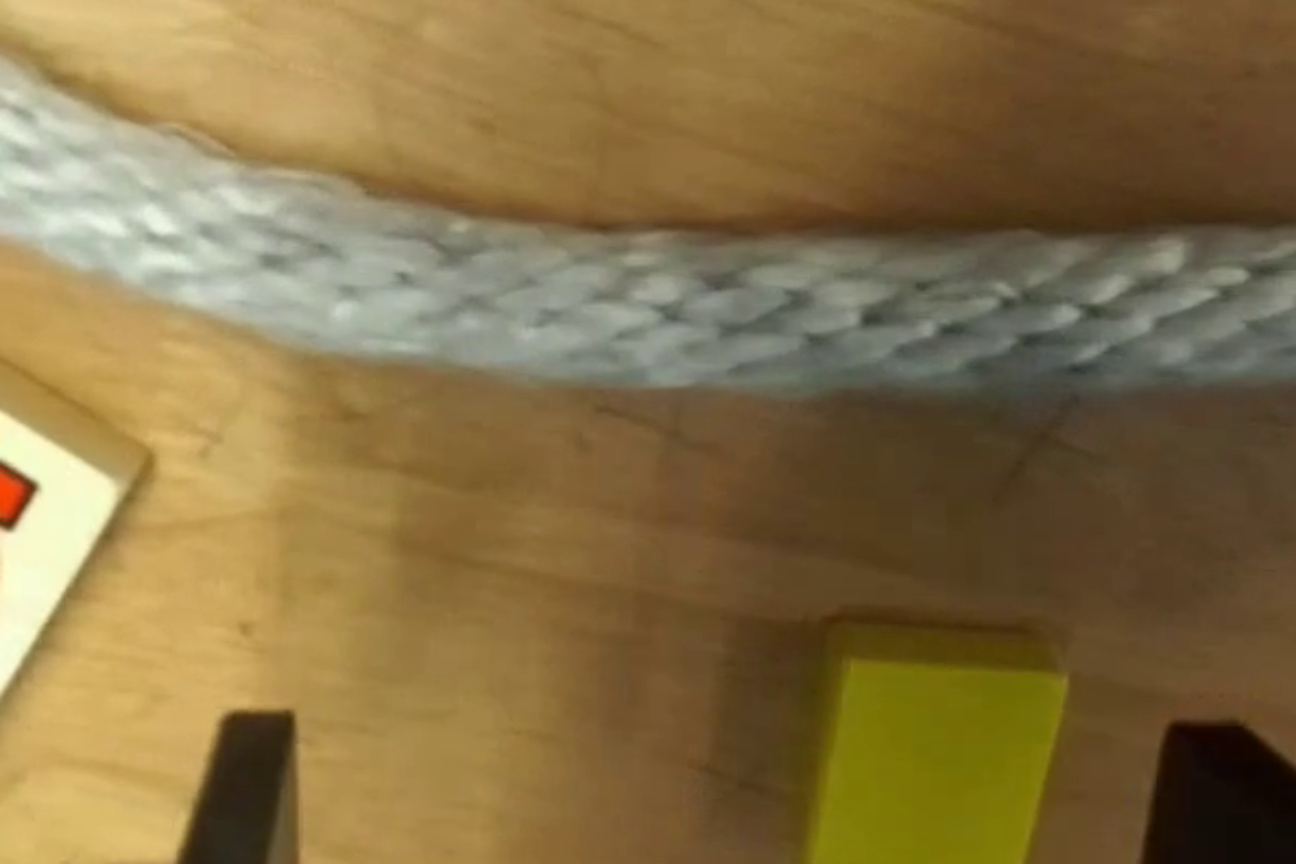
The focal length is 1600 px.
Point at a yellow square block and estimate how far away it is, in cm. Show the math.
Location: (937, 760)
Endpoints: (815, 739), (1049, 764)
Size in pixels = sqrt((1049 - 815)^2 + (764 - 739)^2) = 235 px
True size: about 2.8 cm
Distance = focal length * true size / size in pixels = 1600 * 2.8 / 235 = 19.1 cm
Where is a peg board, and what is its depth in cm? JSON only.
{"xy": [44, 531], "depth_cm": 19.2}
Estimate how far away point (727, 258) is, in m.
0.169
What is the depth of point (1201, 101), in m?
0.169
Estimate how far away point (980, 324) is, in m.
0.166
